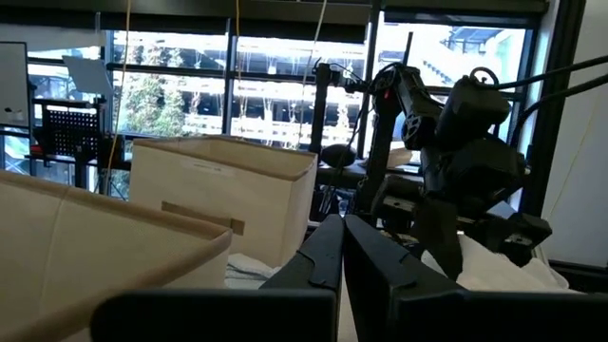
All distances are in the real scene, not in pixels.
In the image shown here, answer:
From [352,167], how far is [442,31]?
2442 millimetres

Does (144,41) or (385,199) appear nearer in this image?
(385,199)

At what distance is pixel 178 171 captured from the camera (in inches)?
20.62

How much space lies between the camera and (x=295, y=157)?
77.8 centimetres

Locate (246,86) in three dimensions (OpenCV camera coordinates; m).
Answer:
(-0.532, -0.774, 2.715)

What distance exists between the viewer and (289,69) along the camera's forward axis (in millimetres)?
2731

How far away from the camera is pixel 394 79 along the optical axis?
616 mm

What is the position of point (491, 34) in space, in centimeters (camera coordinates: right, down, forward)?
(184.5, -139.7, 304.1)

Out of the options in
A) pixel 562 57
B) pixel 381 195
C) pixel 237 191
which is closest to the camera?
pixel 381 195

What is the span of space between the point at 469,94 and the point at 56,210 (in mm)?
397

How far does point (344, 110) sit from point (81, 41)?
2.48 metres

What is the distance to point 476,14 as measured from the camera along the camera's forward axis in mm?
2955

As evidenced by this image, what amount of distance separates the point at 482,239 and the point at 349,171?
3.046 ft

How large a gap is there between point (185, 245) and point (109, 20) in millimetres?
3382

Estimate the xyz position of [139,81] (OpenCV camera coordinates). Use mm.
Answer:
(-1510, -842, 2753)

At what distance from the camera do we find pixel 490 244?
0.29 m

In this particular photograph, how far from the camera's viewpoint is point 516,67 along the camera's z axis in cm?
304.8

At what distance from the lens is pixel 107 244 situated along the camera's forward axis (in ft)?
0.72

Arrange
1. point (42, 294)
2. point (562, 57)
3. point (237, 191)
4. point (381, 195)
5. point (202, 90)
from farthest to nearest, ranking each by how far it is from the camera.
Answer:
point (202, 90), point (562, 57), point (237, 191), point (381, 195), point (42, 294)

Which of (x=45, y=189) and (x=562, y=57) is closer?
(x=45, y=189)

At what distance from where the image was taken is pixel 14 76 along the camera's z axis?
268.0cm

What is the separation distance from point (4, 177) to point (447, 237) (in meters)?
0.38

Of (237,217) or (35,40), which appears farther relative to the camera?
(35,40)
